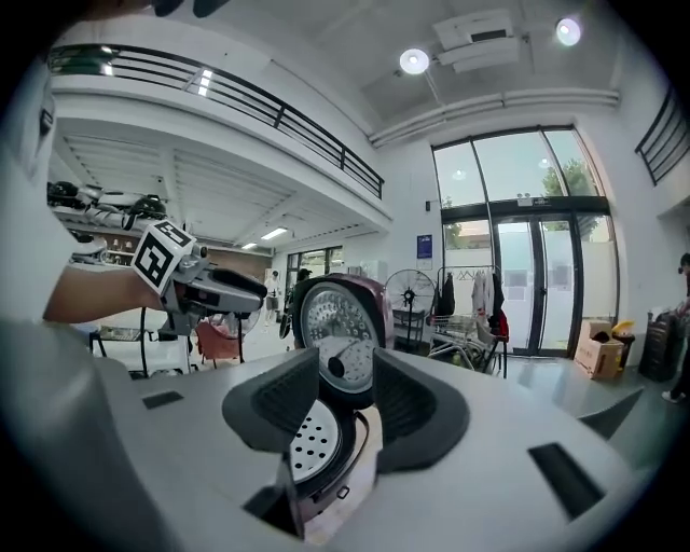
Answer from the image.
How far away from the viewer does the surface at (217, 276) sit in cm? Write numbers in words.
twenty-four centimetres
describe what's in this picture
A fisheye view past two dark gripper fingers at an open rice-cooker-like appliance, with a hand holding a marker-tagged device on the left and a bright room with tall windows and glass doors behind.
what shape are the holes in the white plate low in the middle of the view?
Round
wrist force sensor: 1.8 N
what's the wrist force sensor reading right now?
The wrist force sensor reads 1.8 N.
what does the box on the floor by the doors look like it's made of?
Cardboard
